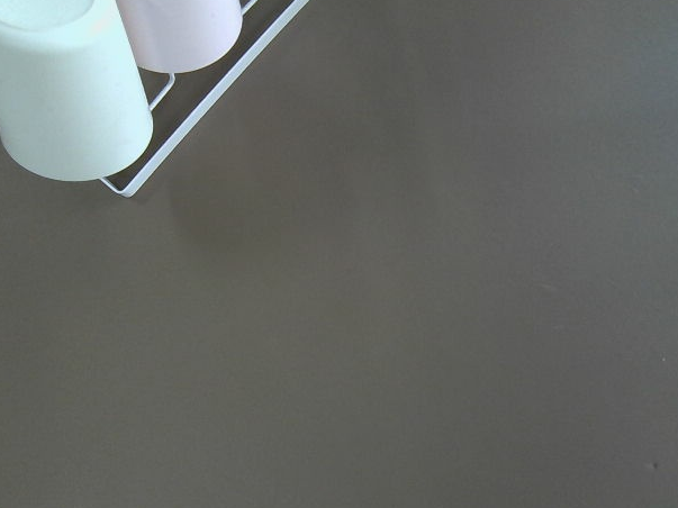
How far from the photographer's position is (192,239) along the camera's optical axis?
41.6 centimetres

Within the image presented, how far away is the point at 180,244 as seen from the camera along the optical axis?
1.362ft

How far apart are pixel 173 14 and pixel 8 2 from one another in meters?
0.10

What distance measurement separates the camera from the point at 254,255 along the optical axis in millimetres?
414

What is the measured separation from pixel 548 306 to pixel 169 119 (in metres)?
0.35

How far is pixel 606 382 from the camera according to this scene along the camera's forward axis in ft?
1.33

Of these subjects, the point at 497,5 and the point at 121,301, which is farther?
the point at 497,5

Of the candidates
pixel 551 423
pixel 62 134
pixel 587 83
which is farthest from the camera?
pixel 587 83

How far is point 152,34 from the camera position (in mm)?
345

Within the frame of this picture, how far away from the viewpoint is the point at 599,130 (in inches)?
17.79

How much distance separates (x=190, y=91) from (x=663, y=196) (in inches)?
16.05

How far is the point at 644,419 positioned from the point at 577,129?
0.24 meters

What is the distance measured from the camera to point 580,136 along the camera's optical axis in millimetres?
450

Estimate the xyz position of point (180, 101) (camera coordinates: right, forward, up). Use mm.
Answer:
(-136, 448, 131)

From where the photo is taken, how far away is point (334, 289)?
41.0cm

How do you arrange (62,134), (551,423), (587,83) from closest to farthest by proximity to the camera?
(62,134) < (551,423) < (587,83)

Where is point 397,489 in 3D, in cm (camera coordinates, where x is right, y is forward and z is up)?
(4.3, 38.6, -17.4)

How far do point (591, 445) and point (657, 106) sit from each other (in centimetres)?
29.3

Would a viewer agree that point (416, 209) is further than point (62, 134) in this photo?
Yes

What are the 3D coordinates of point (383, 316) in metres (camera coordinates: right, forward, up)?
(0.035, 0.407, -0.049)

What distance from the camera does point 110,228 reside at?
0.42 meters

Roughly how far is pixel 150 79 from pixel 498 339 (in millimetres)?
364

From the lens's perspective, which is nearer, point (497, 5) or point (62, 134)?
point (62, 134)
